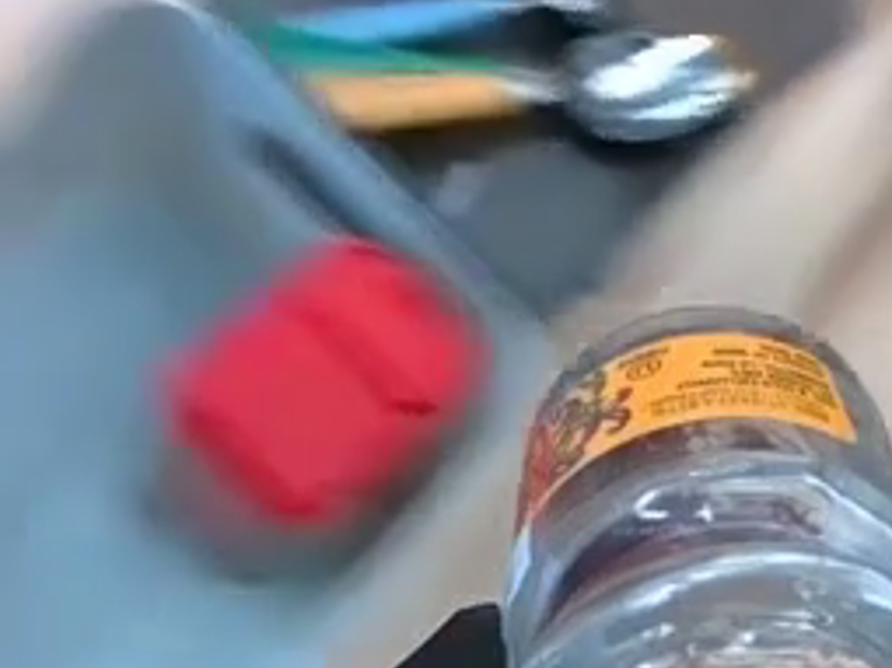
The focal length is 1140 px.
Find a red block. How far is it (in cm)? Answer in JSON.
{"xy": [320, 386], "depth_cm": 25.3}
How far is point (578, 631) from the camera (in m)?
0.081
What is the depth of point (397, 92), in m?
0.346
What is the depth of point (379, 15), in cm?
36.8
